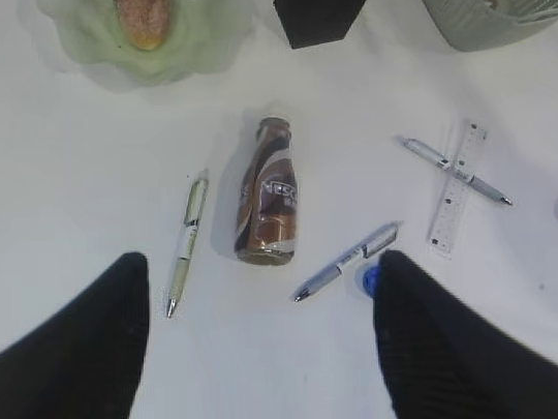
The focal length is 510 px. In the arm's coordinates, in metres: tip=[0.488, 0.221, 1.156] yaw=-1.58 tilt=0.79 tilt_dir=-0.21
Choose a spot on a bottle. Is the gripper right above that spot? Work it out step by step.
Bottle: pixel (268, 196)
Spot straight below the gripper: (171, 347)
Gap right in the picture ≈ 0.077 m
Gap up in the picture ≈ 0.130 m
Picture right, in the arm's axes = (cos(yaw), sin(yaw)) = (cos(-1.58), sin(-1.58)) = (-0.009, -1.000)
Picture up, in the arm's axes = (-sin(yaw), cos(yaw)) = (1.000, -0.009)
Move = gap right · picture right + gap up · picture up = 0.077 · (-0.009, -1.000) + 0.130 · (1.000, -0.009) = (0.129, -0.078) m
New position = tip + move = (0.488, 0.221) + (0.129, -0.078) = (0.617, 0.143) m
Length of the move = √(0.129² + (-0.078)²) = 0.151 m
Lined up (within 0.02 m)? 0.151 ≥ 0.02, so no
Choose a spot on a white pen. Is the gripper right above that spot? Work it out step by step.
White pen: pixel (384, 235)
Spot straight below the gripper: (171, 347)
Gap right in the picture ≈ 0.214 m
Gap up in the picture ≈ 0.113 m
Picture right, in the arm's axes = (cos(yaw), sin(yaw)) = (cos(-1.58), sin(-1.58)) = (-0.009, -1.000)
Picture up, in the arm's axes = (-sin(yaw), cos(yaw)) = (1.000, -0.009)
Move = gap right · picture right + gap up · picture up = 0.214 · (-0.009, -1.000) + 0.113 · (1.000, -0.009) = (0.111, -0.215) m
New position = tip + move = (0.488, 0.221) + (0.111, -0.215) = (0.599, 0.006) m
Length of the move = √(0.111² + (-0.215)²) = 0.242 m
Lined up (within 0.02 m)? 0.242 ≥ 0.02, so no
